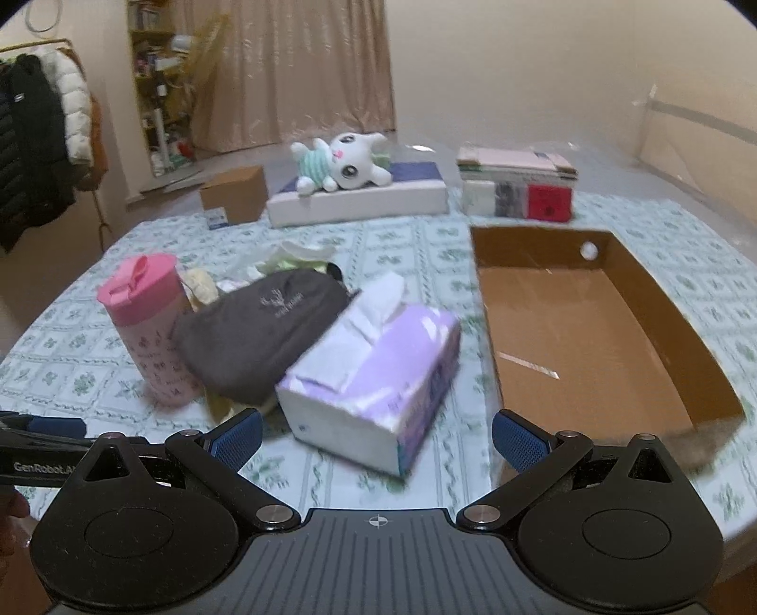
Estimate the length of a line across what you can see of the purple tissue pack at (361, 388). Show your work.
Physical size ≈ 11.3 cm
Edges: (334, 453), (391, 319)
Apparent size = √((391 − 334)² + (453 − 319)²) = 146 px
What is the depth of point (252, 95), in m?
1.831
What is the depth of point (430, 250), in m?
0.532
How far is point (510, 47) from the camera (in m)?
1.056
